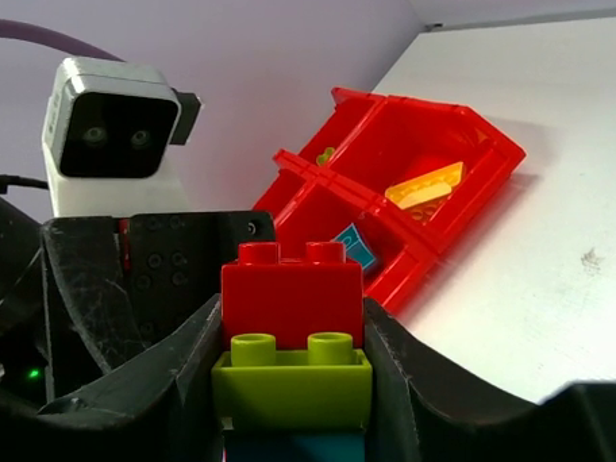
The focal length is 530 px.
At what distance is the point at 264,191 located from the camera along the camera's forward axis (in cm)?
83.4

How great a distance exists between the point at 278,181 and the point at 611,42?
0.423 m

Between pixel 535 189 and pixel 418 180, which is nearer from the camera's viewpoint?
pixel 535 189

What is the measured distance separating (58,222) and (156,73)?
7.2 cm

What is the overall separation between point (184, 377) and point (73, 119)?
13.5 cm

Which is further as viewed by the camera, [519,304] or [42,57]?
[42,57]

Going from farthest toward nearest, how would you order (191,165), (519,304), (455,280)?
(191,165), (455,280), (519,304)

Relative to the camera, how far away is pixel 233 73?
0.766 meters

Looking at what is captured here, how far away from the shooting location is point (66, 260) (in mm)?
169

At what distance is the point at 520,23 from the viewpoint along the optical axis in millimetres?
683

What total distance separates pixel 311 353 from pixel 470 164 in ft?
1.550

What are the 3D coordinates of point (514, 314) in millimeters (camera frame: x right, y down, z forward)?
(158, 64, 412)

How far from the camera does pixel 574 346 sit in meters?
0.363

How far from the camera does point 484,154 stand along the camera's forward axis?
480 millimetres

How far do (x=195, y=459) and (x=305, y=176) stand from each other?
1.745ft

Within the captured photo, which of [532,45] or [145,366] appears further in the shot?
[532,45]

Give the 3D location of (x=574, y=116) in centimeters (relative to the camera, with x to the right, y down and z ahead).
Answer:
(24.6, -10.6, 49.6)

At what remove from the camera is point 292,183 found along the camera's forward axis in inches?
29.72

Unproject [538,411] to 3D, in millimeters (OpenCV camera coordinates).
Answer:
(17, 13, 40)

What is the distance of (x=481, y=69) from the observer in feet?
2.141

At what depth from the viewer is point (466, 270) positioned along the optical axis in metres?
0.471

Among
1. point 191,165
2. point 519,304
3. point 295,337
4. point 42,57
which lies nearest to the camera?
point 295,337

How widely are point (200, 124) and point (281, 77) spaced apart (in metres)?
0.142
